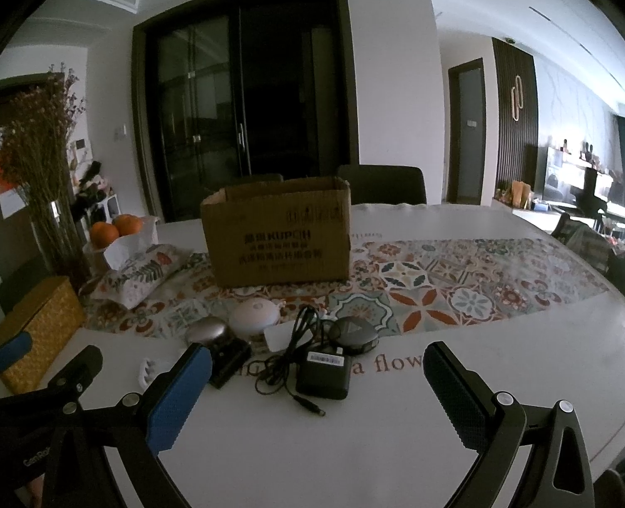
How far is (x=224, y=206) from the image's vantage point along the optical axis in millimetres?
356

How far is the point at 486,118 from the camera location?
213.0 centimetres

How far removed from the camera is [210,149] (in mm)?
1590

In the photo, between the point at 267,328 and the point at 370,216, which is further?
the point at 370,216

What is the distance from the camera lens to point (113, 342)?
0.303 m

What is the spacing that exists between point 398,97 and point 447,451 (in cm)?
169.8

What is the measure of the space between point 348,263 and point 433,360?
1.035 ft

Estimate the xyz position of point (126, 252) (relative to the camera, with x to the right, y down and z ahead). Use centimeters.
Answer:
(-36.2, -1.0, 40.5)

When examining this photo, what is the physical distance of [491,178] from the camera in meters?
2.294

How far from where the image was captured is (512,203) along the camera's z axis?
2041 millimetres

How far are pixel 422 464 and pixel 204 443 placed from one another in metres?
0.203

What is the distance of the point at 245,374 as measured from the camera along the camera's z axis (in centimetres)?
26.2

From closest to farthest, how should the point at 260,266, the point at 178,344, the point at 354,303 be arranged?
1. the point at 178,344
2. the point at 354,303
3. the point at 260,266

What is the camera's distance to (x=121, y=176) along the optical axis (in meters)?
1.518

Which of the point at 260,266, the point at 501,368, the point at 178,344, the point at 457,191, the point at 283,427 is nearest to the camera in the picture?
the point at 283,427

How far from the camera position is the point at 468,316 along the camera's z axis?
31.4cm

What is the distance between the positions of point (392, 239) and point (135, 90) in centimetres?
199.4

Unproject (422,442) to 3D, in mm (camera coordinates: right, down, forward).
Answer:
(100, 170, 170)

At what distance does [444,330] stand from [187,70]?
2028 millimetres

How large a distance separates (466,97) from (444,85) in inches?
14.50

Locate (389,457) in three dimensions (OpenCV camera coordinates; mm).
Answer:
(67, 175, 163)

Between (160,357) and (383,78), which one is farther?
(383,78)

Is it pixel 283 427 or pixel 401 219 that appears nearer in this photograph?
pixel 283 427
